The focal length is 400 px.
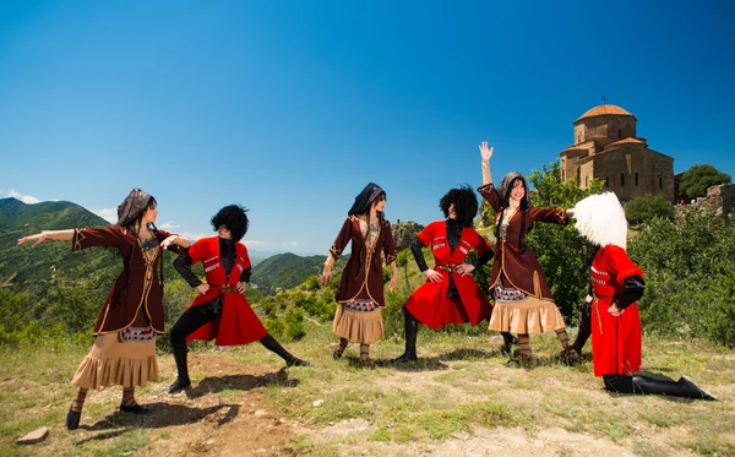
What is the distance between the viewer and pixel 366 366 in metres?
5.28

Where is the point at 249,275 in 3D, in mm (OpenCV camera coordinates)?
(-1572, 619, 5324)

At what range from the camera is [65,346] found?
24.8 feet

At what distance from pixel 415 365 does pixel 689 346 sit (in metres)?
4.22

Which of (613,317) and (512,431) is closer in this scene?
(512,431)

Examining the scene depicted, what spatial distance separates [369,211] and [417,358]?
218 cm

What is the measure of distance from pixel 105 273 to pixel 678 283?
28.6 metres

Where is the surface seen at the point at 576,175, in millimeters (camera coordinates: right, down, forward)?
(21988, -5545, 42156)

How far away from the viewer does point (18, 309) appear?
497 inches

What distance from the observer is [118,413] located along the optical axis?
3957 millimetres

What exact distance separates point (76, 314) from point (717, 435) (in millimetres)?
18432

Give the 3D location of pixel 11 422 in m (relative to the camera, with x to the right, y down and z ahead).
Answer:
(-3.30, 1.80, 3.72)

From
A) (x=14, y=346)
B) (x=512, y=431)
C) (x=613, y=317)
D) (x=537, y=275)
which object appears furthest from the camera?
(x=14, y=346)

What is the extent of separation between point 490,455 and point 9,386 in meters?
5.52

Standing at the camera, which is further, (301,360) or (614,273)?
(301,360)

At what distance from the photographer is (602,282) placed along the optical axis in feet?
13.9

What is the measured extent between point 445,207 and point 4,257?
74349mm

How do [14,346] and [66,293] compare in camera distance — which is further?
[66,293]

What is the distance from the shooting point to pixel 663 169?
40.6m

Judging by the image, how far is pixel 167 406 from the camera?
4176 mm

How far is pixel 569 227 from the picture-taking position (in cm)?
896

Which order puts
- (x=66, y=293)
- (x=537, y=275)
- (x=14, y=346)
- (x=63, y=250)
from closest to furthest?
(x=537, y=275) < (x=14, y=346) < (x=66, y=293) < (x=63, y=250)

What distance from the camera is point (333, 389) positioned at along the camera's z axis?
4379mm
